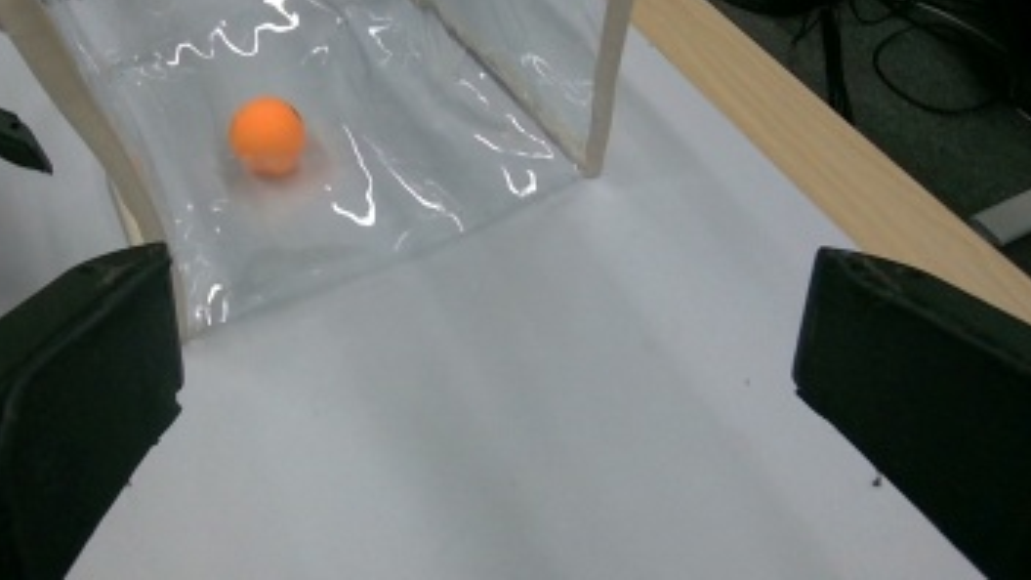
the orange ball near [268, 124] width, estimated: 3.9 centimetres
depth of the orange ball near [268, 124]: 33.9 centimetres
